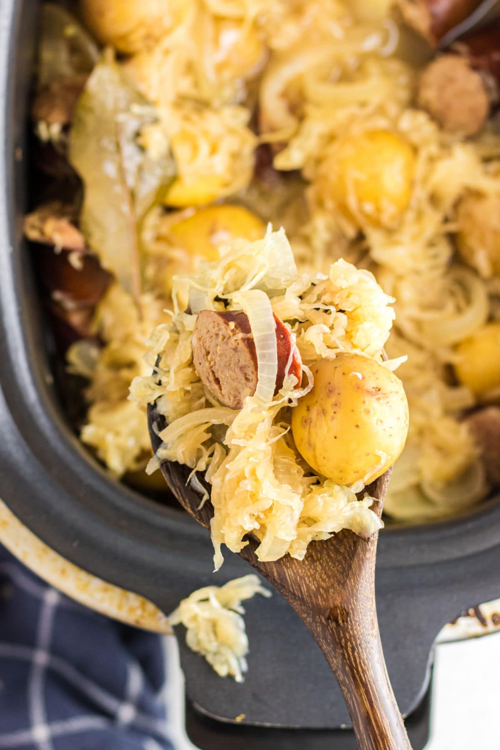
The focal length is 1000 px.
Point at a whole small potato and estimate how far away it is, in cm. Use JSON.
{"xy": [351, 418], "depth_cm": 31.3}
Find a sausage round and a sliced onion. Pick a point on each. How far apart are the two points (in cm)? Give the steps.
Sausage round: at (236, 356), depth ≈ 31.5 cm
Sliced onion: at (261, 340), depth ≈ 31.3 cm
Offset in the image plane ≈ 0.9 cm
Depth offset = 31.5 - 31.3 = 0.2 cm
Distance = √(offset in the image plane² + depth offset²) = √(0.9² + 0.2²) = 0.9 cm
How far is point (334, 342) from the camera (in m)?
0.328
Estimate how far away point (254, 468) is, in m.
0.318
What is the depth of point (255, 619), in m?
0.397
